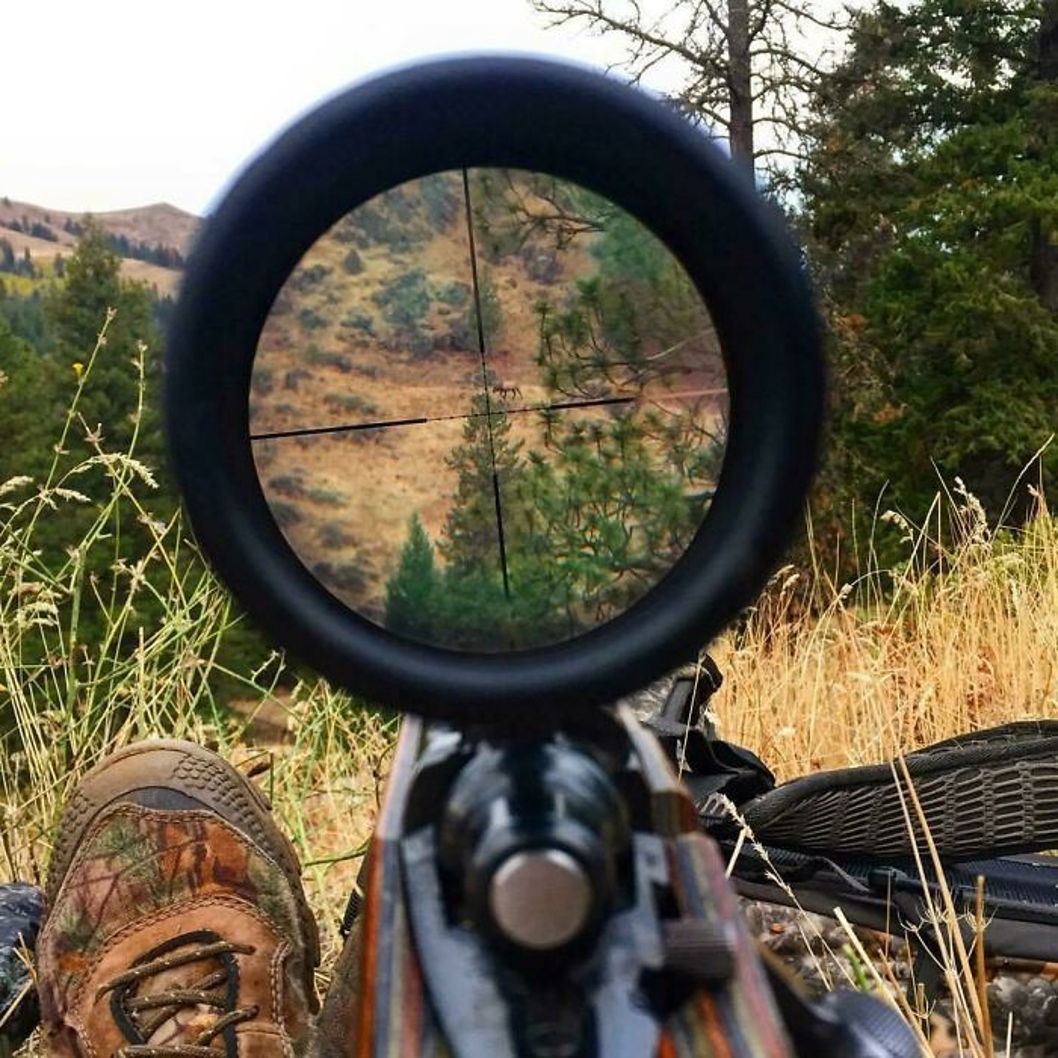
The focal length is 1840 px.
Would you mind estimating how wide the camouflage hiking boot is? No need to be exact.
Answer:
About 110 mm
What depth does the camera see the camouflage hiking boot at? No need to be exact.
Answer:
About 756 mm
